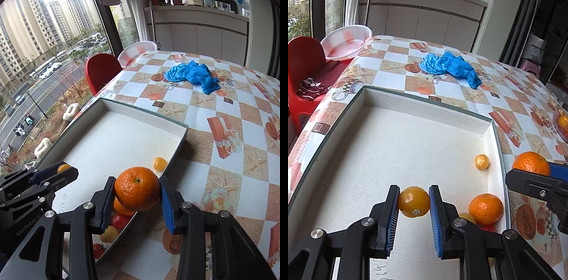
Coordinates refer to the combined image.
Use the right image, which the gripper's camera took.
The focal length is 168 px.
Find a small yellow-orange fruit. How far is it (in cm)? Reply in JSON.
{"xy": [414, 203], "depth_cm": 10.5}
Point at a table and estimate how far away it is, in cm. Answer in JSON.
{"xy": [467, 92], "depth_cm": 34.7}
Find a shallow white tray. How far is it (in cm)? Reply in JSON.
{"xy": [369, 97], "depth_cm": 24.6}
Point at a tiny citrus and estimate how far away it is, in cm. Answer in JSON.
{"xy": [481, 162], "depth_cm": 20.6}
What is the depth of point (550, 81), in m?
1.714
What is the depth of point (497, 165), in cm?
19.3
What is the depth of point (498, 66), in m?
0.537
